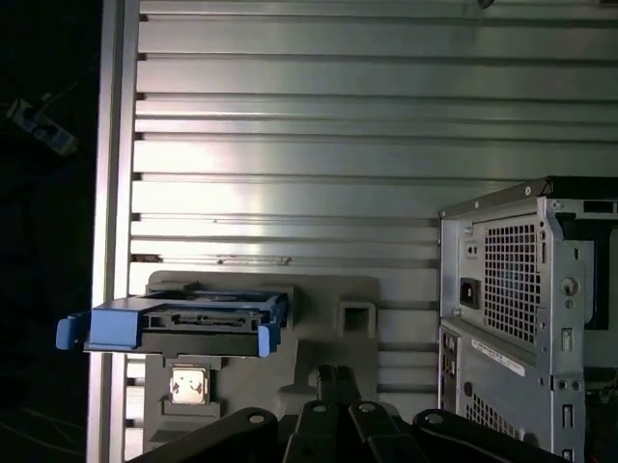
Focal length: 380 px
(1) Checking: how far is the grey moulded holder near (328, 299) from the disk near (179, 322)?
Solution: 174mm
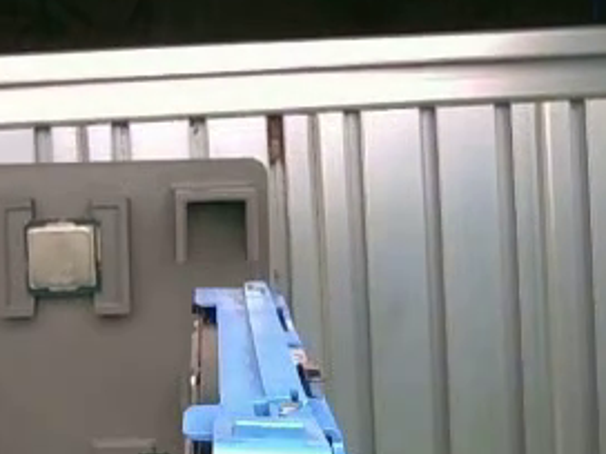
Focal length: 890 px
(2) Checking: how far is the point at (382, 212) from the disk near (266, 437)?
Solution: 334mm
